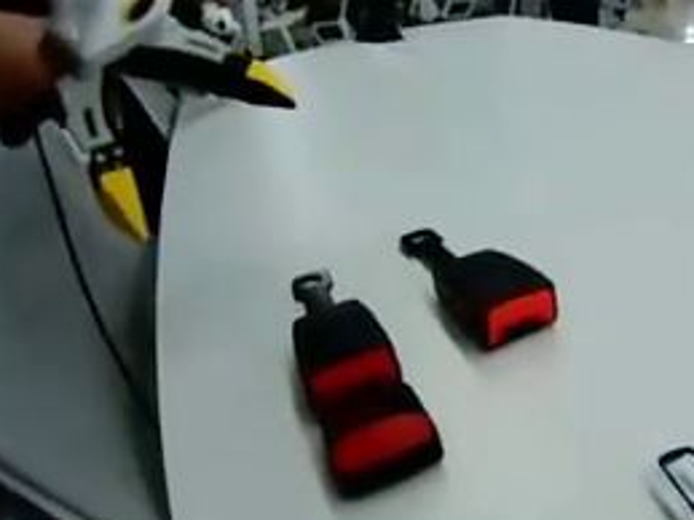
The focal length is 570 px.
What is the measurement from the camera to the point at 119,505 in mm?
259

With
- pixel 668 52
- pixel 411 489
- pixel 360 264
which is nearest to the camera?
pixel 411 489

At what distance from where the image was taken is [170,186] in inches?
29.91

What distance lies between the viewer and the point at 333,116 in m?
0.868

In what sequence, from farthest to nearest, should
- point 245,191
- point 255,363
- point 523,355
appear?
point 245,191
point 255,363
point 523,355

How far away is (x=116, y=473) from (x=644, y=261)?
14.15 inches

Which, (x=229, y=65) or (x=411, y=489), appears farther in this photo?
(x=229, y=65)

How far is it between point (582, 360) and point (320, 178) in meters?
0.397

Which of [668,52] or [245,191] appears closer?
[245,191]

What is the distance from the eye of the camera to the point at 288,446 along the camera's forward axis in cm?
28.3

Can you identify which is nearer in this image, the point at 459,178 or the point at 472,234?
the point at 472,234

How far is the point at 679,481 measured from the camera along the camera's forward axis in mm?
199

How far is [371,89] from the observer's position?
99.8 cm

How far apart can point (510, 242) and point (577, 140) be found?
9.95 inches

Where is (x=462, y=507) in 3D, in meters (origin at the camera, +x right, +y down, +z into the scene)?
(0.046, 0.105, 0.222)

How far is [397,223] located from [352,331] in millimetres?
188

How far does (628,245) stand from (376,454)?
25.6 cm

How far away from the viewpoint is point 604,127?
2.035ft

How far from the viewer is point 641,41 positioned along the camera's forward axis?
1.189 m

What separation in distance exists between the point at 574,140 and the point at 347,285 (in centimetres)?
34.2

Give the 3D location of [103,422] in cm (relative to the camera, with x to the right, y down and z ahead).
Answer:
(-15.2, 8.3, 31.1)

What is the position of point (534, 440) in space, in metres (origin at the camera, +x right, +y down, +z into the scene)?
(0.086, 0.084, 0.243)

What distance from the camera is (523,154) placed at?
0.570 m
